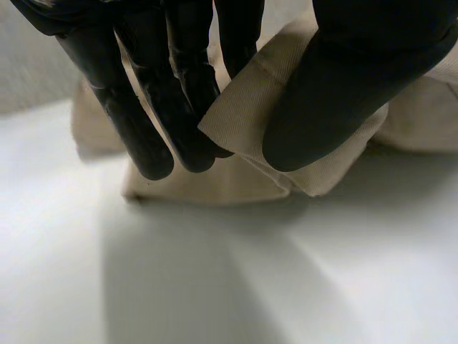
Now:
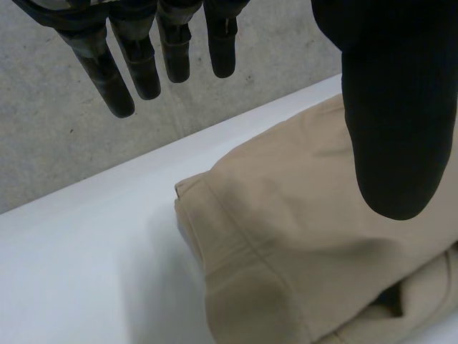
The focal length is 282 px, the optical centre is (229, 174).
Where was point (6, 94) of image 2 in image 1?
out of view
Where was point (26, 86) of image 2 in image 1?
out of view
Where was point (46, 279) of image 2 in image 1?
[35, 171]
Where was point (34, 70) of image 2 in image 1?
out of view
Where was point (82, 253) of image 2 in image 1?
[69, 155]
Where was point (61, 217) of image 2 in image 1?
[51, 126]
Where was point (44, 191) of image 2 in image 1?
[36, 103]
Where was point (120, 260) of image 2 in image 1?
[102, 162]
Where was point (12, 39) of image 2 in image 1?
out of view
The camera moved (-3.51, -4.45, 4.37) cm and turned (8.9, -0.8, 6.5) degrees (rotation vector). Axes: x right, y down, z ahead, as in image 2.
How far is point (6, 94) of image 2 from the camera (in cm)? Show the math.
Match in image 1: out of view, so can't triangulate
Depth: about 49.8 cm
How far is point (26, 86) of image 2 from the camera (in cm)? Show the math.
Match in image 1: out of view, so can't triangulate
Depth: about 50.8 cm
